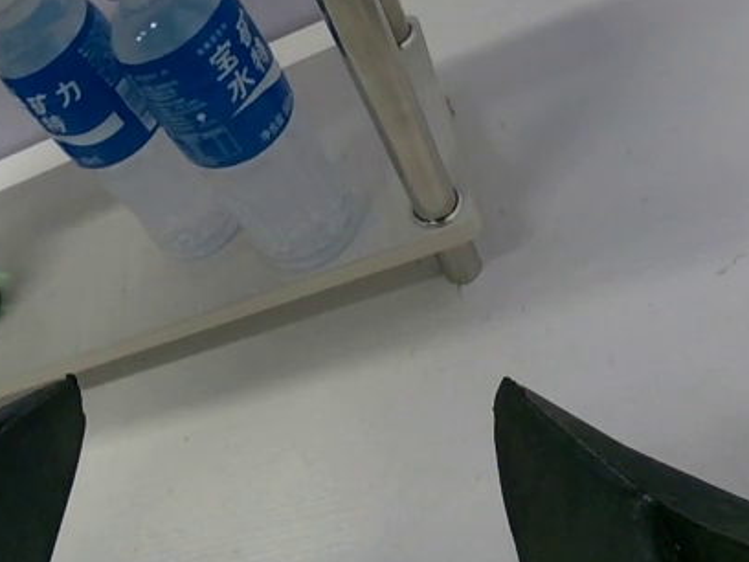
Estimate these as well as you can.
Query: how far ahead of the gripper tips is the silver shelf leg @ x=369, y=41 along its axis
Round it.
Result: 0.20 m.
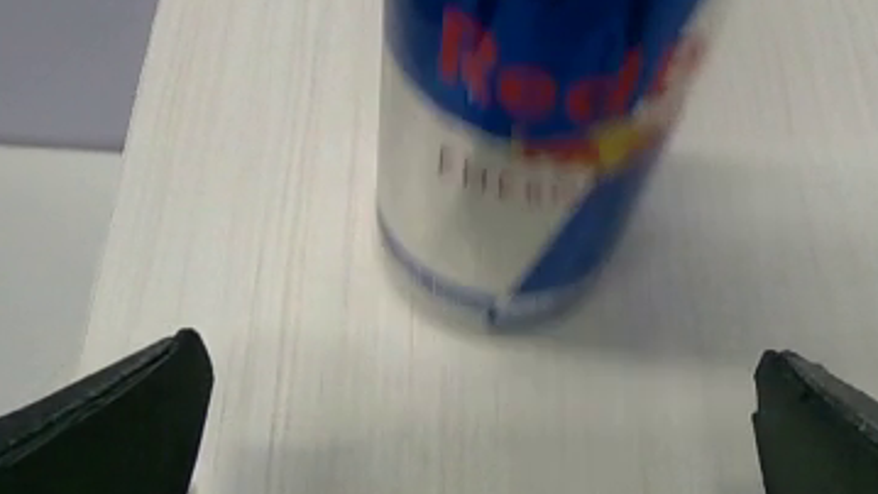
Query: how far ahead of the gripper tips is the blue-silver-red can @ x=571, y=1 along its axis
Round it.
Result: 0.02 m.
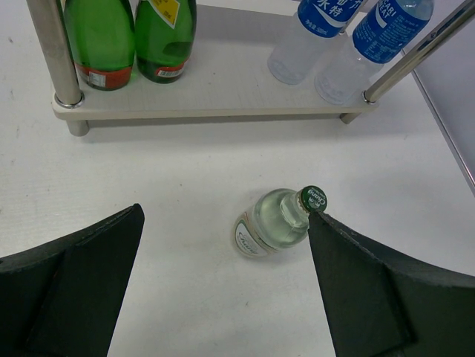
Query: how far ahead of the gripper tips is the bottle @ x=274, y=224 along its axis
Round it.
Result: 0.07 m.
